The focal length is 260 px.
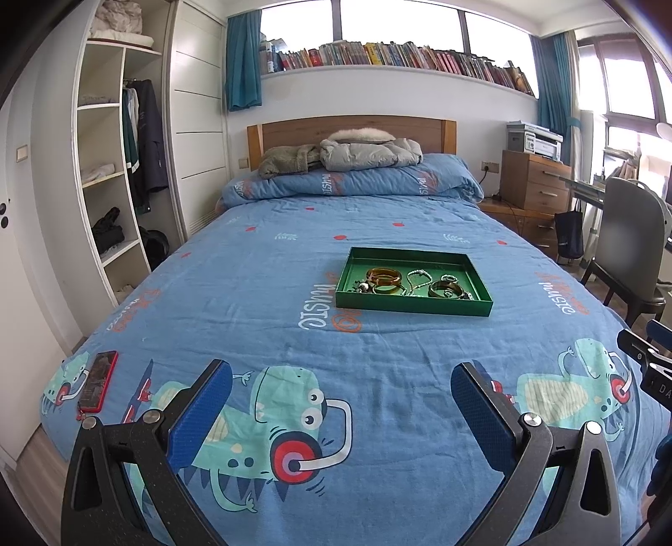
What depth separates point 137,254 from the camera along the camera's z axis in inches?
41.80

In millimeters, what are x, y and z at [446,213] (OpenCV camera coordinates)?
(480, -334, 1083)

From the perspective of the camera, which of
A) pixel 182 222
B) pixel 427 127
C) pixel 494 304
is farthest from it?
pixel 427 127

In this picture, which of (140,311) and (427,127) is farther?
(427,127)

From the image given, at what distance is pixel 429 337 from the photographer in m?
0.399

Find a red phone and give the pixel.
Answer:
(98, 380)

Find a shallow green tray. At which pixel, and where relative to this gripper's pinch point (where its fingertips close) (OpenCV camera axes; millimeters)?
(357, 300), offset (29, -9, 338)

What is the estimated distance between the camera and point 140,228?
1.145 meters

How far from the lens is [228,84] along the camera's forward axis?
140.5 cm

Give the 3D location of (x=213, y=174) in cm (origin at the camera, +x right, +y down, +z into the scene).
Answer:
(-94.0, -82.4, 160.7)

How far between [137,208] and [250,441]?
4.545ft

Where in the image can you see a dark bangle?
(442, 287)

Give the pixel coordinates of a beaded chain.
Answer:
(418, 275)

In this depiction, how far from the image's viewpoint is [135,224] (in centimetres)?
98.4

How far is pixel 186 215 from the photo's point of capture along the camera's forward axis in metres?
1.349

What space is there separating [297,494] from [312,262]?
0.528 m

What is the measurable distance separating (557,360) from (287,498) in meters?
0.454

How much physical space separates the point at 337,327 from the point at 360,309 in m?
0.064

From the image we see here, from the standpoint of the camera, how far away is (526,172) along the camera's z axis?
1.371m

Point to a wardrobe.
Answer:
(109, 168)

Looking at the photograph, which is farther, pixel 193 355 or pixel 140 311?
pixel 140 311

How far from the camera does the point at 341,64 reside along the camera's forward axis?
4.560 ft
